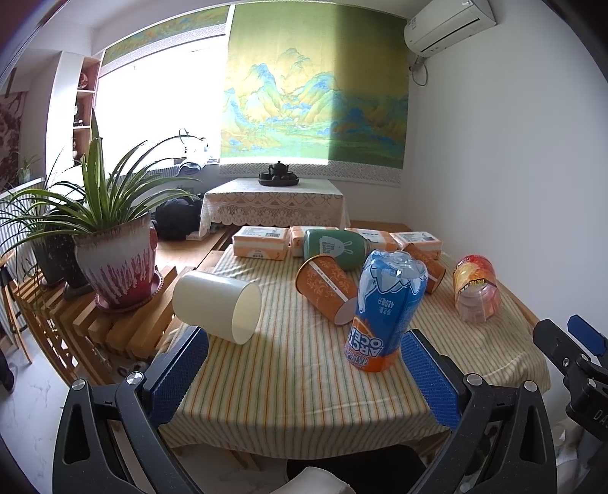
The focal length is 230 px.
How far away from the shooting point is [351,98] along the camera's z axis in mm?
1447

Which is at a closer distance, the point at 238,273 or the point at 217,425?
the point at 217,425

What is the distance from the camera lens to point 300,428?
0.172 m

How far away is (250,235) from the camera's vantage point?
46.3cm

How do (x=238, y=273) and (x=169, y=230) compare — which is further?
(x=169, y=230)

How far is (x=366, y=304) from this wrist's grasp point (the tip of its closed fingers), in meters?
0.099

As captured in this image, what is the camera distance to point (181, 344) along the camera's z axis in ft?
0.280

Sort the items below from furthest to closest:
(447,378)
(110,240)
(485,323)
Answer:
(485,323) > (110,240) > (447,378)

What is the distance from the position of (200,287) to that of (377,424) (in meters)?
0.239

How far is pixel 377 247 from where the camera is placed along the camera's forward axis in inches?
18.92

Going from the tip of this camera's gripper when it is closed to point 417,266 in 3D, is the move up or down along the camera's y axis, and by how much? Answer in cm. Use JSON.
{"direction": "up", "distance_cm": 2.7}

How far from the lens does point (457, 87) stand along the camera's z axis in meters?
0.931

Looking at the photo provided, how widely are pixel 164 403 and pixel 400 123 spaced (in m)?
2.014

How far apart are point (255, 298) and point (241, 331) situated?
1.76 inches

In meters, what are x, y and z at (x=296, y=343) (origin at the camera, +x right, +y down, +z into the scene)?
(-0.012, 0.103, 0.271)

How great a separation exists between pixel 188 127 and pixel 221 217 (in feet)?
4.436

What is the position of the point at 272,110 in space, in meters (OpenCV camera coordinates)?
(-0.253, -1.111, 1.486)

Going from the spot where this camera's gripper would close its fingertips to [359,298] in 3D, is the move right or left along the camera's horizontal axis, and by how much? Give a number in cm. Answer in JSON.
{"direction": "right", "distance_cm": 5.3}

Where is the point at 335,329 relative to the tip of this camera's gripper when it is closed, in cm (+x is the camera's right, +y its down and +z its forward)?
(3.9, 5.9, 16.8)

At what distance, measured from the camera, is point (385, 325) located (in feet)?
0.674

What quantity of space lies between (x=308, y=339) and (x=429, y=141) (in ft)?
5.620

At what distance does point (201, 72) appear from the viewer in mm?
1454

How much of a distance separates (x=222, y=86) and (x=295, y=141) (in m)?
0.797

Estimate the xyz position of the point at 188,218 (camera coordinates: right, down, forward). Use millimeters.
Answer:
(-709, -246, 1273)

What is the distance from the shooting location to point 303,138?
159.4 cm

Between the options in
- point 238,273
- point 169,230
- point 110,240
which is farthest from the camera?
point 169,230

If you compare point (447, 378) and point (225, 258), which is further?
point (225, 258)
